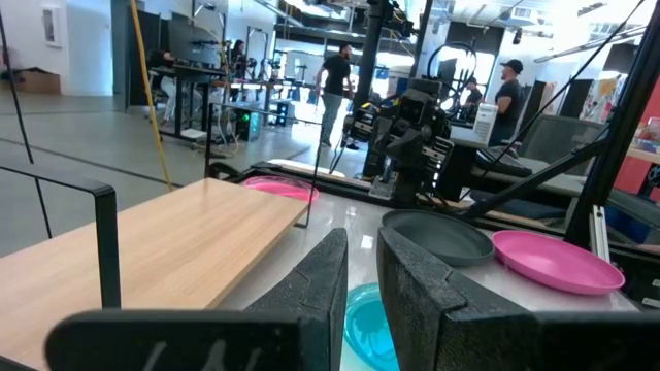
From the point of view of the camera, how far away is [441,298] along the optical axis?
0.06 metres

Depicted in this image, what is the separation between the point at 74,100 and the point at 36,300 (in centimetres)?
654.9

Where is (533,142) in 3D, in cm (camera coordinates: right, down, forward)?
(171.5, -39.0, 282.8)

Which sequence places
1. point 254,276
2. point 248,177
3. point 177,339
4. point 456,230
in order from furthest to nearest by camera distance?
1. point 248,177
2. point 456,230
3. point 254,276
4. point 177,339

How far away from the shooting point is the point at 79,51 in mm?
5231

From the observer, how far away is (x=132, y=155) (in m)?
3.47

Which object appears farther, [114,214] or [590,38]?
[590,38]

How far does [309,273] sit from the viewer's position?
7.3 cm

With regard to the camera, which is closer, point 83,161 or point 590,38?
point 83,161

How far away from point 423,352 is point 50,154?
13.280 feet

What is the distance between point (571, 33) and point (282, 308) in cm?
596.1

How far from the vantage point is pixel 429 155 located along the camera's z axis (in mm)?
612

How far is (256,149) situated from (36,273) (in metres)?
4.20

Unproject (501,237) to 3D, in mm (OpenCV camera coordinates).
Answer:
(323, 94, 636)

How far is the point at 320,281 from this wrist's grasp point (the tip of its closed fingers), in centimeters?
4.2

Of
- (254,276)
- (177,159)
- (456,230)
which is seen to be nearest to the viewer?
(254,276)

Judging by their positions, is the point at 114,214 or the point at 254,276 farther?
the point at 254,276

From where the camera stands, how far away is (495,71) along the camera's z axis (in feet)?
15.58

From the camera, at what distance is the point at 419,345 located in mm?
68

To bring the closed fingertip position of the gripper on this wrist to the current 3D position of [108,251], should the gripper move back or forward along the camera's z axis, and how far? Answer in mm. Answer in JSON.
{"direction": "forward", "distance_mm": 54}

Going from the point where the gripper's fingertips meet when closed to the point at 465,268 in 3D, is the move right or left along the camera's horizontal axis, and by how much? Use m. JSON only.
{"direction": "right", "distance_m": 0.202}

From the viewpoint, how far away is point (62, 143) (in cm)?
339.3

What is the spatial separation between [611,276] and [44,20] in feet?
23.38

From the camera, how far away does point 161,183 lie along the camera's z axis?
2882mm

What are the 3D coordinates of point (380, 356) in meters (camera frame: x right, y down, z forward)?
(0.045, 0.160, 0.316)

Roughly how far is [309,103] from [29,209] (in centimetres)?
378.3

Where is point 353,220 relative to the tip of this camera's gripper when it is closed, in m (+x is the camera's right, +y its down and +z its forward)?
(0.030, 0.043, 0.545)
